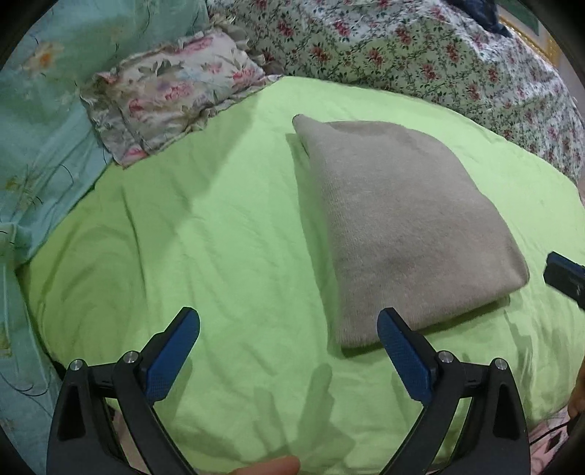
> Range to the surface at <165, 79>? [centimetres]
29.5 cm, roughly.
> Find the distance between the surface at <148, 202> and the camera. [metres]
0.261 m from the camera.
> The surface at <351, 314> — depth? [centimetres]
15.4 cm or so.
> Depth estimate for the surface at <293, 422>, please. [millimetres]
Estimated at 133 mm.
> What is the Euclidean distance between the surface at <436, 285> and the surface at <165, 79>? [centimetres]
That's roughly 51.8 cm.
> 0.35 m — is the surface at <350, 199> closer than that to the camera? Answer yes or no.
Yes.
